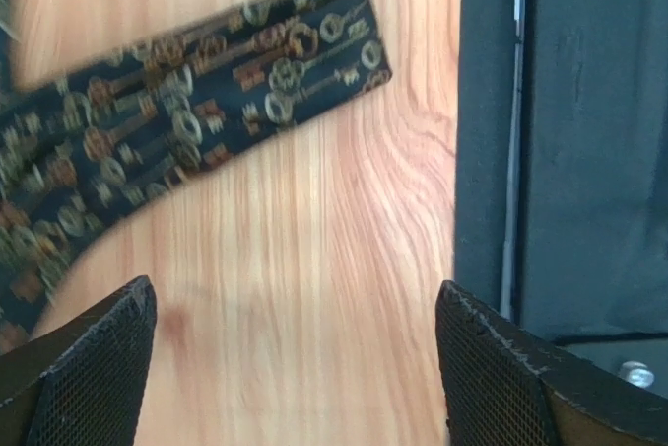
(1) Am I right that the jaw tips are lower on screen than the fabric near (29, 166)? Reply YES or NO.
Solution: YES.
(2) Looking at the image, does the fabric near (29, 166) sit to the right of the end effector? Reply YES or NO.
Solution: NO.
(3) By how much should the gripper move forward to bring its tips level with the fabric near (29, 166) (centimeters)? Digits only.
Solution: 9.0
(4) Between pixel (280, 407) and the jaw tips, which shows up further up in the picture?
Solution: The jaw tips.
